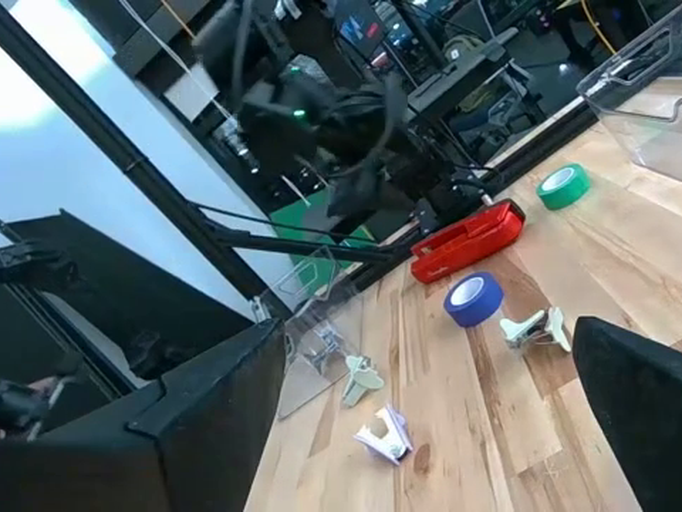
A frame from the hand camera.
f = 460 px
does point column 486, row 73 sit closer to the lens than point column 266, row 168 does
No.
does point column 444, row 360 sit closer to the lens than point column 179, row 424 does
No.
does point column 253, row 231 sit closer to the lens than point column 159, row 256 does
Yes.
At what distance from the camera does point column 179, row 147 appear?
3622 millimeters.
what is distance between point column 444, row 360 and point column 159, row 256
3268 millimeters or so.
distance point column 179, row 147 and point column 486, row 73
They're about 2948 millimeters apart.
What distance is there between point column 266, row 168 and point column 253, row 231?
Roughly 444 millimeters.
